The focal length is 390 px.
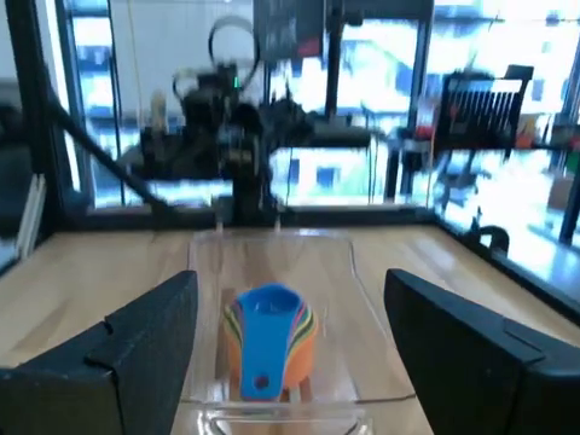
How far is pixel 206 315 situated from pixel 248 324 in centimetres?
16.2

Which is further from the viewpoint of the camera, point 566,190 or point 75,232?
point 566,190

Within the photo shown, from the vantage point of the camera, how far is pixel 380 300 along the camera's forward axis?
514mm

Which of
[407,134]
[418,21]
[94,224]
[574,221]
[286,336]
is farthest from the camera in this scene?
[418,21]

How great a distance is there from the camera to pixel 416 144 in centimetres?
245.6

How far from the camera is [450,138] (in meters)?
2.32

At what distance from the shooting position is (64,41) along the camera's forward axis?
111.89 inches

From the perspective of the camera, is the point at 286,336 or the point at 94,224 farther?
the point at 94,224

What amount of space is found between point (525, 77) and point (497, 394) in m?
2.63

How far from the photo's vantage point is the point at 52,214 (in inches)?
26.83

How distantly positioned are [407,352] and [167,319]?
0.186ft

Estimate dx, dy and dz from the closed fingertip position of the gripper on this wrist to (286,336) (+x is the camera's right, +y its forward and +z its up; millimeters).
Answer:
(-5, 198, -74)

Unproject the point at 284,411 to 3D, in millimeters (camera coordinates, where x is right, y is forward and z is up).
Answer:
(-5, 328, -163)

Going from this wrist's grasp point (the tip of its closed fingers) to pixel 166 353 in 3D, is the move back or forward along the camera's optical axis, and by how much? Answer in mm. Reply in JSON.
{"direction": "back", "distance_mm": 33}

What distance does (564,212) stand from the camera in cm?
312.8

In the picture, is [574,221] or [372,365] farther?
[574,221]

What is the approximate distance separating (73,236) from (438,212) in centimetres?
71.2

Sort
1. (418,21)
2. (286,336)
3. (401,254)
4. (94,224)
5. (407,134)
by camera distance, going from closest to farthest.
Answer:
(286,336) < (401,254) < (94,224) < (407,134) < (418,21)

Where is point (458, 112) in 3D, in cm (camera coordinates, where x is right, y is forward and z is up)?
(94.0, 227.9, 58.7)

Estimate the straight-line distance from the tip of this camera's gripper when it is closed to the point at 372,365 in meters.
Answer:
0.32

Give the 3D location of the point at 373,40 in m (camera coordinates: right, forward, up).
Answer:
(0.706, 3.396, 1.505)

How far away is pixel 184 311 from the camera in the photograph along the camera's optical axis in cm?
8.7

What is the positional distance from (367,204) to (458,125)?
172.2cm

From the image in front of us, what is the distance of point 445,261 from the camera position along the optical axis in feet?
2.10

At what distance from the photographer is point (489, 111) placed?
2287 mm

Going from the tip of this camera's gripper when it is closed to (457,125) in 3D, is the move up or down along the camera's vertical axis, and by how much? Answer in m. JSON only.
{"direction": "up", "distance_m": 0.542}

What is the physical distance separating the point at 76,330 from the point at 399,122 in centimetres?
356.6
